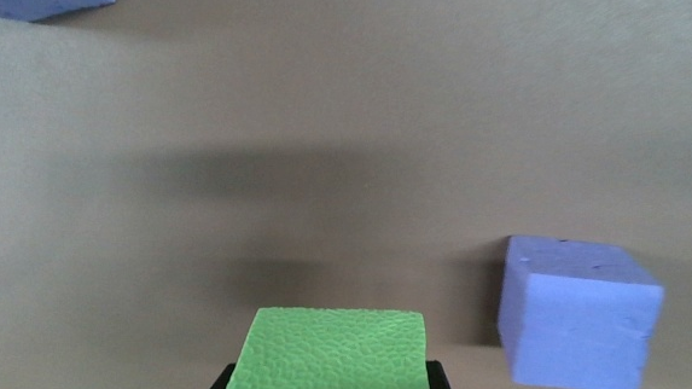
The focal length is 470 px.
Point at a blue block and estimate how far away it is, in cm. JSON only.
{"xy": [581, 305], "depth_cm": 21.5}
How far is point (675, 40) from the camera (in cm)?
23.2
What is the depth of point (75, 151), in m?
0.296
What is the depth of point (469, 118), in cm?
25.6
